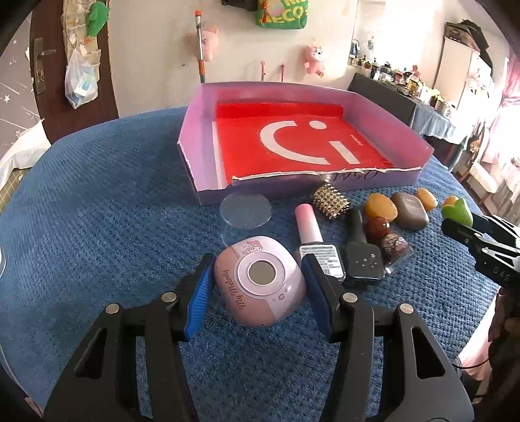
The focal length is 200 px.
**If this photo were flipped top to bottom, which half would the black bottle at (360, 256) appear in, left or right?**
right

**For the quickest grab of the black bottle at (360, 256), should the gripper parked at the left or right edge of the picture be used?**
right

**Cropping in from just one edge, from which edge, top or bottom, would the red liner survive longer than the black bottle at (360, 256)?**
bottom

